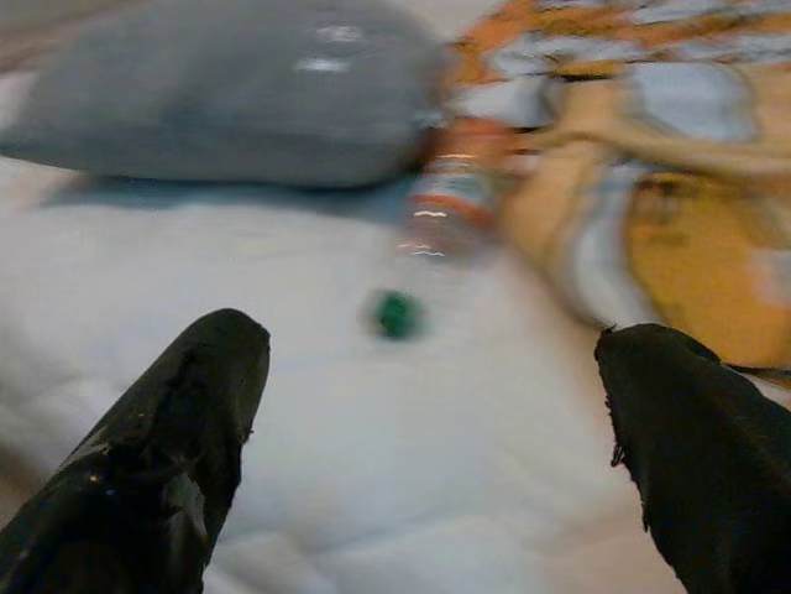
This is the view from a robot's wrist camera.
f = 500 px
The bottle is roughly 6 centimetres across.
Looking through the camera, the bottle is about 34 centimetres away.
